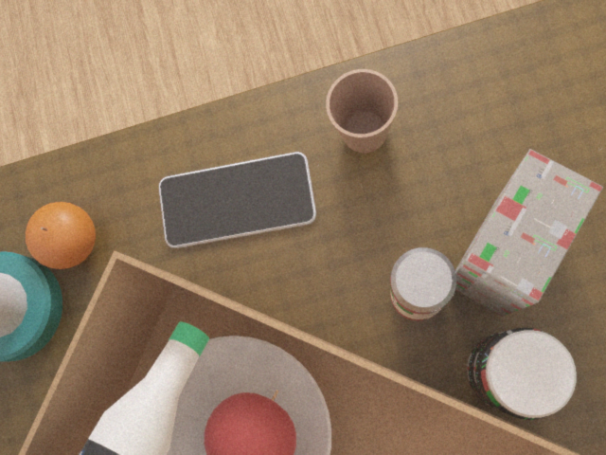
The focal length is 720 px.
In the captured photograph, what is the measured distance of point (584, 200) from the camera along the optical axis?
539 millimetres

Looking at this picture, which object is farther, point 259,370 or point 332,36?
point 332,36

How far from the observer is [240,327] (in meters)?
0.73

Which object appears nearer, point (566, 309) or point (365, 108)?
point (566, 309)

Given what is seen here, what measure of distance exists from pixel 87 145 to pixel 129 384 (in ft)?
0.86

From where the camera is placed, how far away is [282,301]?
2.391ft

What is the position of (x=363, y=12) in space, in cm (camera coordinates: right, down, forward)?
(14.9, -53.1, 178.1)

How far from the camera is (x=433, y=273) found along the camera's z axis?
58.3 centimetres

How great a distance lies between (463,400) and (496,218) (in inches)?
8.92

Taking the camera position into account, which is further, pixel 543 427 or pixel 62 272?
pixel 62 272

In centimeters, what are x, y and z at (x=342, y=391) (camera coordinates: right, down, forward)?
(3.8, 16.0, 70.3)

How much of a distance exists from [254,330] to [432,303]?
215mm

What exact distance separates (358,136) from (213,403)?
0.28m

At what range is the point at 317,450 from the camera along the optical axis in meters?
0.65

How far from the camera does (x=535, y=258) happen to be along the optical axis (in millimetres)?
536

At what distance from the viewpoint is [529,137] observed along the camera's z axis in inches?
28.72

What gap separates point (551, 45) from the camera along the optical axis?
2.442 feet
